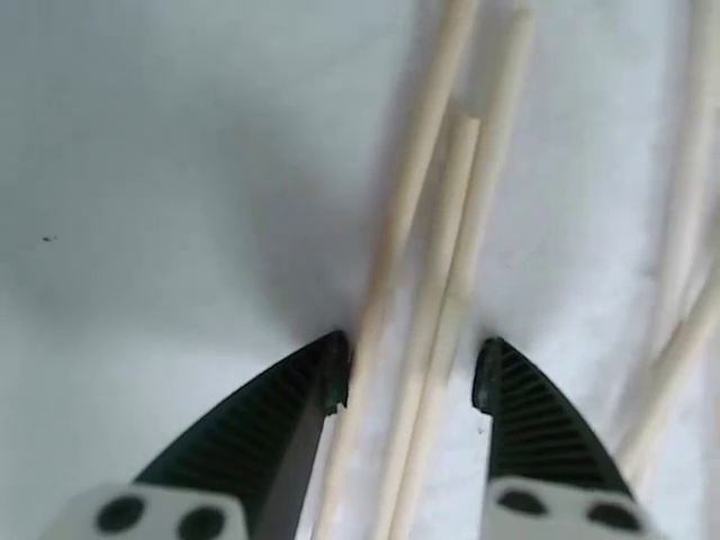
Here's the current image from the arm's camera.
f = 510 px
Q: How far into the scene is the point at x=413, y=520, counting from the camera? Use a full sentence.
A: From the lens, the point at x=413, y=520 is about 6.0 inches away.
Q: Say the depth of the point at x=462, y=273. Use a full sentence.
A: The camera sees the point at x=462, y=273 at a depth of 4.8 inches.
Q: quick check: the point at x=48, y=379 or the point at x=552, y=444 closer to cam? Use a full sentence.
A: From the camera's viewpoint, the closer of the point at x=48, y=379 and the point at x=552, y=444 is the point at x=552, y=444.
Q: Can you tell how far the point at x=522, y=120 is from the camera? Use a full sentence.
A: The z-distance from the camera to the point at x=522, y=120 is 4.3 inches.
